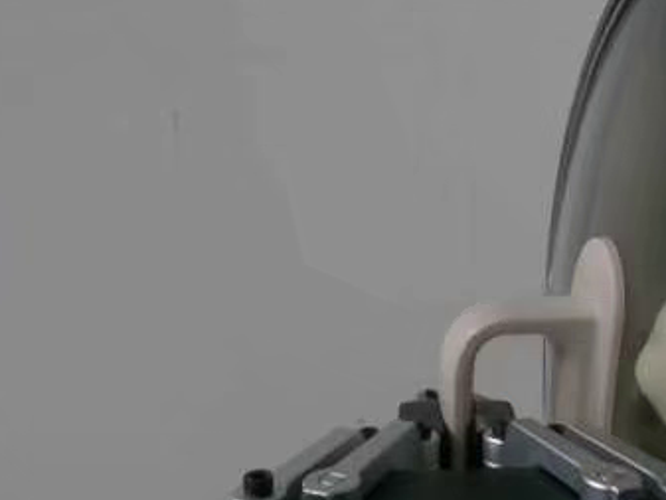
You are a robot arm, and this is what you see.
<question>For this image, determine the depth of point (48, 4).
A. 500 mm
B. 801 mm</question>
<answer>A</answer>
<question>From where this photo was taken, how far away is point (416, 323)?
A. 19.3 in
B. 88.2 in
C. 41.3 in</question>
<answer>A</answer>
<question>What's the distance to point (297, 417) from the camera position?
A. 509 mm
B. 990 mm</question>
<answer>A</answer>
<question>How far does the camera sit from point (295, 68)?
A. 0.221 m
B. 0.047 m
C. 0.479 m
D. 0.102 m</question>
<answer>C</answer>
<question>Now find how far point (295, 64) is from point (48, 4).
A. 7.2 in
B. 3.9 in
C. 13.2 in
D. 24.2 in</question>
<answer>A</answer>
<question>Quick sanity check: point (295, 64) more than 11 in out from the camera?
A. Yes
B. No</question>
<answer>A</answer>
